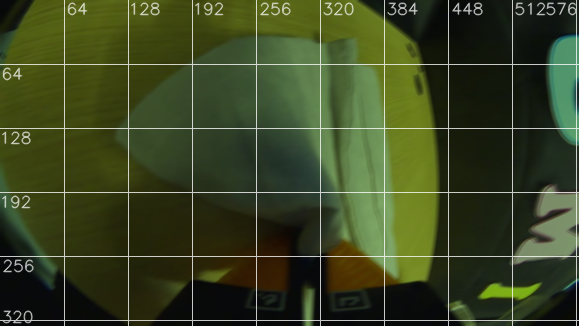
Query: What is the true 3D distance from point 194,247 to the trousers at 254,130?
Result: About 8.5 centimeters, straight-line.
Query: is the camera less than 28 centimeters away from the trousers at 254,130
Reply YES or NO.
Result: YES
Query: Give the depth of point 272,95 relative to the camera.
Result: 13.2 centimeters from the camera.
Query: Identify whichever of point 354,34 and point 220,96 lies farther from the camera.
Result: point 354,34
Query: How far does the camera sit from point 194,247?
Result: Its depth is about 10.9 centimeters.
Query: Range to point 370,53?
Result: Its depth is about 25.1 centimeters.
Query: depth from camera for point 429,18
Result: 40.9 centimeters.
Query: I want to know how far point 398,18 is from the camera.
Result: Estimated at 45.3 centimeters.
